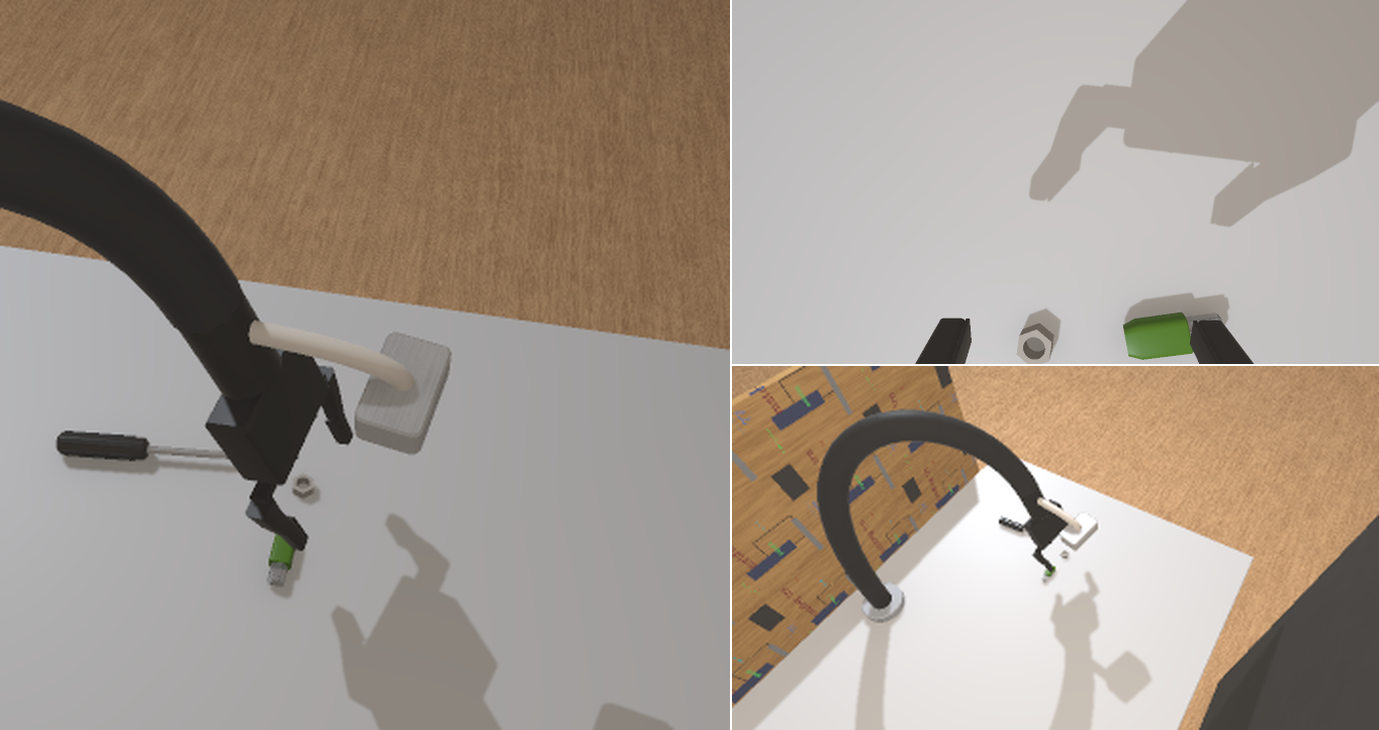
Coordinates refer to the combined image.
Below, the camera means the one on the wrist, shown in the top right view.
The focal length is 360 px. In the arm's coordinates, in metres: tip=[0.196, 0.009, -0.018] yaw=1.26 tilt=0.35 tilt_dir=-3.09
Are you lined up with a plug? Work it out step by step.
Plug: pixel (1162, 334)
Spot straight below the gripper: (1086, 290)
Error right in the image ~ 0.034 m
Error up in the image ~ -0.015 m
Image right, in the arm's axes = (cos(yaw), sin(yaw)) = (cos(1.26), sin(1.26)) = (0.306, 0.952)
Image up, in the arm's axes = (-sin(yaw), cos(yaw)) = (-0.952, 0.306)
Move = error right * image right + error up * image up = 0.034 * (0.306, 0.952) + (-0.015) * (-0.952, 0.306) = (0.025, 0.028) m
Target = tip + move = (0.196, 0.009) + (0.025, 0.028) = (0.221, 0.037) m
Distance to move = sqrt(0.025**2 + 0.028**2) = 0.038 m
Lined up (within 0.02 m)? 0.038 >= 0.02, so no
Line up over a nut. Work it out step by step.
Nut: pixel (1030, 353)
Spot straight below the gripper: (1086, 290)
Error right in the image ~ -0.027 m
Error up in the image ~ -0.031 m
Image right, in the arm's axes = (cos(yaw), sin(yaw)) = (cos(1.26), sin(1.26)) = (0.306, 0.952)
Image up, in the arm's axes = (-sin(yaw), cos(yaw)) = (-0.952, 0.306)
Move = error right * image right + error up * image up = -0.027 * (0.306, 0.952) + (-0.031) * (-0.952, 0.306) = (0.021, -0.035) m
Target = tip + move = (0.196, 0.009) + (0.021, -0.035) = (0.217, -0.026) m
Distance to move = sqrt(0.021**2 + (-0.035)**2) = 0.041 m
Lined up before moving (within 0.02 m)? 0.041 >= 0.02, so no
